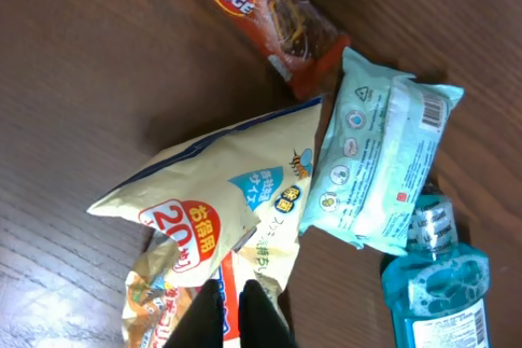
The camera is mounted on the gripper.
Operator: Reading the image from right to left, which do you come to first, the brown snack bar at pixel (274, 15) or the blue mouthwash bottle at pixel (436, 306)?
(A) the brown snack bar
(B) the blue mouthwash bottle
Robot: (B)
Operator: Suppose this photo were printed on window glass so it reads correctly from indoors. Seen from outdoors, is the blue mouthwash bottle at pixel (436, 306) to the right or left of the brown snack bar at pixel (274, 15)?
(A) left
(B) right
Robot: (A)
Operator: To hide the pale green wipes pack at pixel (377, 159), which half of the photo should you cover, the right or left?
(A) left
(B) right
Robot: (B)
